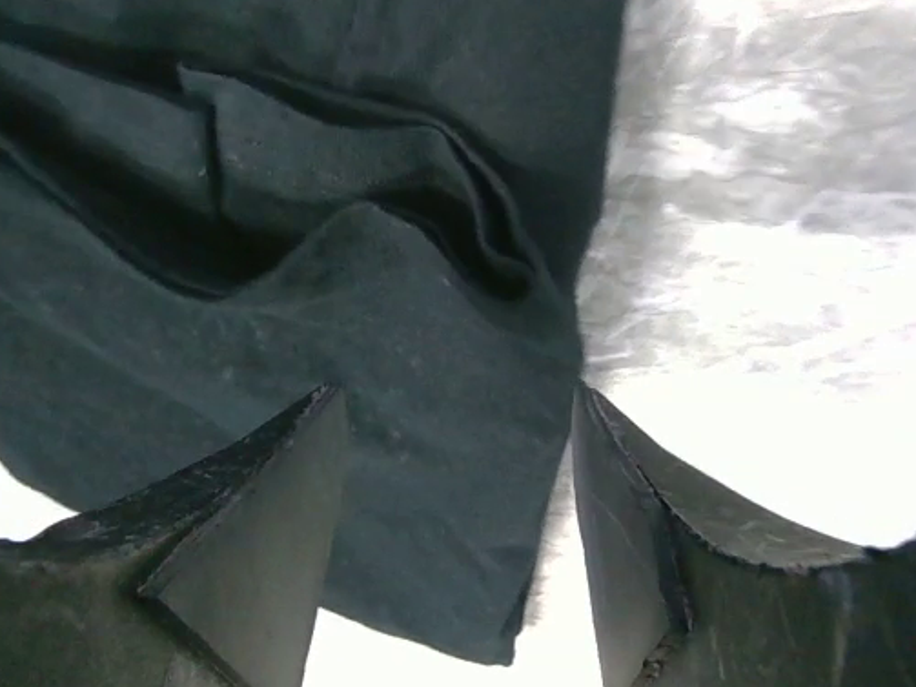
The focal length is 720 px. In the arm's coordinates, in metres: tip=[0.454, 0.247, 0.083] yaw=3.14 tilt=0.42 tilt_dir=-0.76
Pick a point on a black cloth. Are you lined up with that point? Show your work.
Black cloth: pixel (239, 143)
Spot straight below the gripper: (520, 287)
Error right in the image ≈ -0.075 m
Error up in the image ≈ 0.033 m
Image right, in the arm's axes = (cos(yaw), sin(yaw)) = (cos(3.14), sin(3.14)) = (-1.000, 0.002)
Image up, in the arm's axes = (-sin(yaw), cos(yaw)) = (-0.002, -1.000)
Move = error right × image right + error up × image up = -0.075 × (-1.000, 0.002) + 0.033 × (-0.002, -1.000) = (0.075, -0.033) m
Goal = tip + move = (0.454, 0.247) + (0.075, -0.033) = (0.529, 0.214) m
Length of the move = √(0.075² + (-0.033)²) = 0.082 m
Lined up (within 0.02 m)? 0.082 ≥ 0.02, so no
